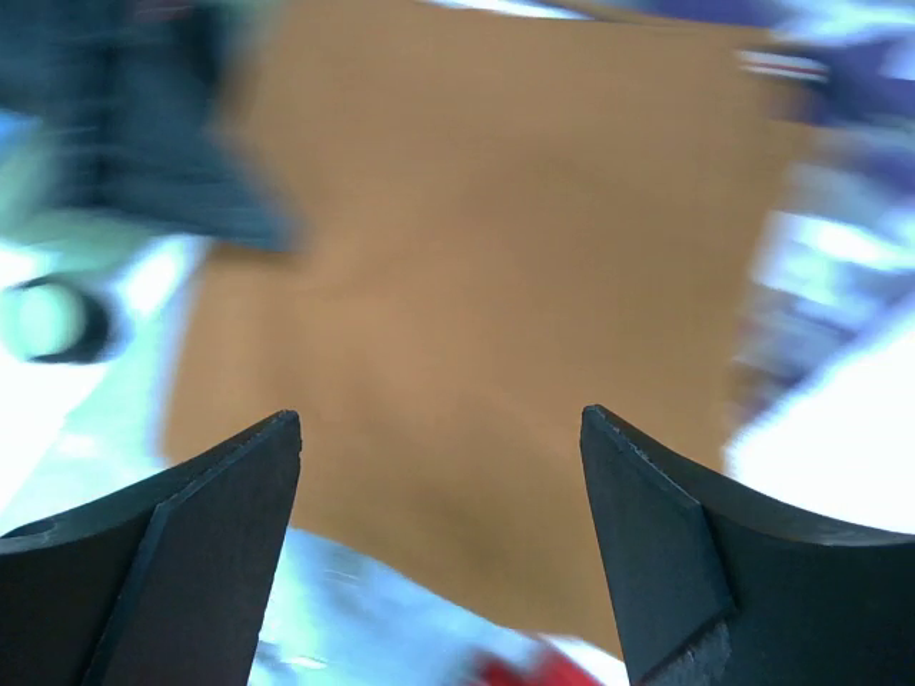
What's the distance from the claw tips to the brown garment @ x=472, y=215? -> I'd put it at 15.9 centimeters.
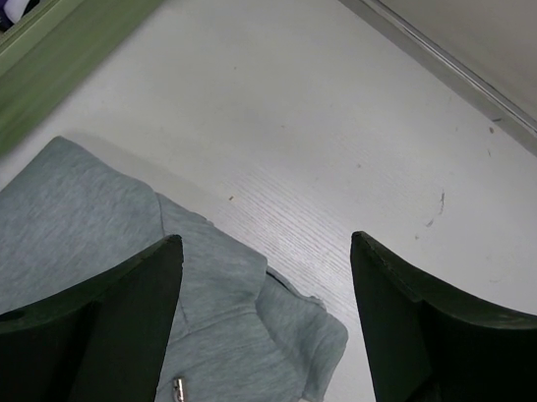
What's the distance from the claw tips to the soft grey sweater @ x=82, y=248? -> I'd put it at 19.8 centimeters.
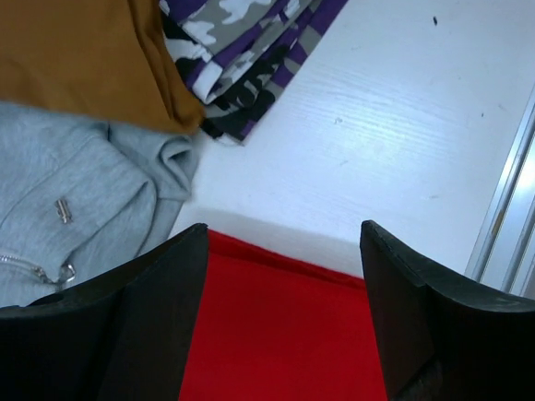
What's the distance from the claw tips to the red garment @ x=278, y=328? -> I'd put it at 19.5 centimeters.
